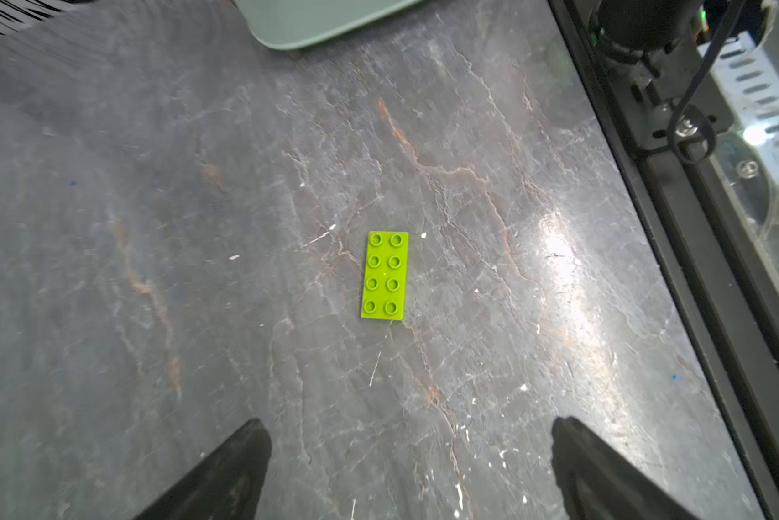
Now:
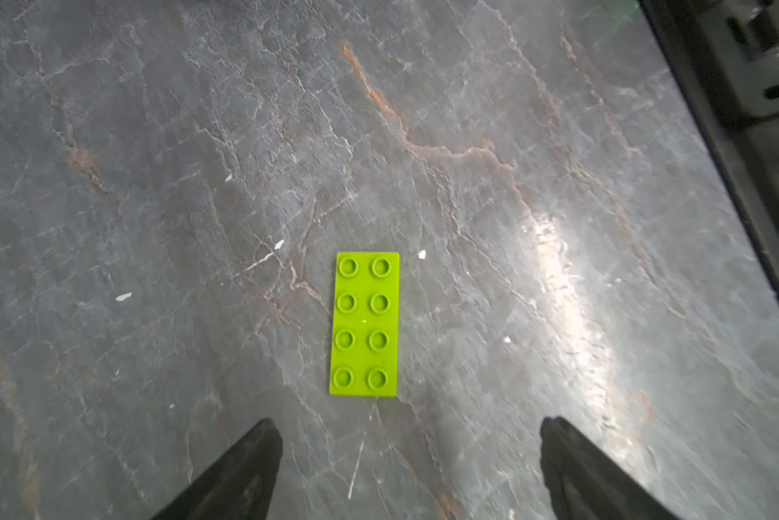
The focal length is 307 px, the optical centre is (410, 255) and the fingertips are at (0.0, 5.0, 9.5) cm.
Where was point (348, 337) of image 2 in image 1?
[374, 281]
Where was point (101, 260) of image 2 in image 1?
[221, 234]
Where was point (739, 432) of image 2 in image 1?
[629, 356]
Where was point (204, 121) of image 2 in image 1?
[287, 148]
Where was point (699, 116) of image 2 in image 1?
[614, 149]
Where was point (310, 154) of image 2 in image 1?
[354, 170]
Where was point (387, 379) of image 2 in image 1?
[397, 307]
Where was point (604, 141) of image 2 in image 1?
[548, 164]
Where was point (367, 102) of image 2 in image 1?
[392, 137]
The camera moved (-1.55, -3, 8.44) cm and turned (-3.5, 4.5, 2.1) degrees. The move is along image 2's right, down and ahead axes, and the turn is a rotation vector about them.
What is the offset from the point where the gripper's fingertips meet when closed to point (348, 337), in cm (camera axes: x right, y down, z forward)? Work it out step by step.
Match in image 1: (374, 281)
Lens distortion: small
Corrected for the turn = (374, 281) rotated by (3.5, -4.5, -2.1) degrees = (350, 264)
Disparity in y = 264 - 337 = -73 px
Pixels from centre = 264 - 255 = 9 px
Depth = (focal length × move down - pixels from centre × move ahead) / disparity = (307 × (-3) - 9 × 8.44) / (-73) = (-921 - 75.96) / (-73) = -996.96 / (-73) = 13.7 cm
Right of the camera ≈ -2.7 cm
Down from the camera ≈ 3.4 cm
From the fingertips = (right, down, depth) - fingertips = (-2.7, 3.4, 13.7) - (0.0, 5.0, 9.5) = (-2.7, -1.6, 4.2) cm
Between the fingers? no
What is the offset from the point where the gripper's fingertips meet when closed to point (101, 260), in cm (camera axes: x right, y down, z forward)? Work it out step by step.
Match in image 1: (221, 234)
Lens distortion: small
Corrected for the turn = (221, 234) rotated by (3.5, -4.5, -2.1) degrees = (184, 221)
Disparity in x = 184 - 101 = 83 px
Pixels from centre = 184 - 410 = -226 px
Depth = (focal length × move right - pixels from centre × move ahead) / disparity = (307 × (-1.55) - (-226) × 8.44) / 83 = (-475.85 - (-1907.44)) / 83 = 1431.59 / 83 = 17.2 cm
Right of the camera = (x - centre x) × depth / focal length = (101 - 410) × 17.2 / 307 = -17.3 cm
Down from the camera = (y - centre y) × depth / focal length = (260 - 255) × 17.2 / 307 = 0.3 cm
From the fingertips = (right, down, depth) - fingertips = (-17.3, 0.3, 17.2) - (0.0, 5.0, 9.5) = (-17.3, -4.7, 7.7) cm
Between the fingers? no
